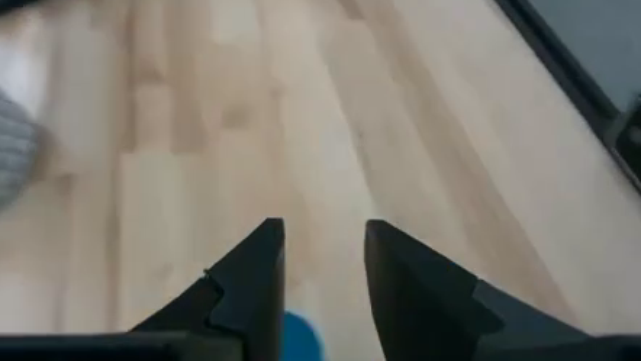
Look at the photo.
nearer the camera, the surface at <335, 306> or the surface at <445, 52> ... the surface at <335, 306>
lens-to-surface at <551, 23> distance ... 40.3 cm
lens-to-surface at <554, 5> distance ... 41.8 cm
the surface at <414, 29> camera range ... 37.8 cm
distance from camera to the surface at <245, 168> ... 34.0 cm
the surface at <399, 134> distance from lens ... 33.0 cm
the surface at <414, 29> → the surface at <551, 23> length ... 12.2 cm
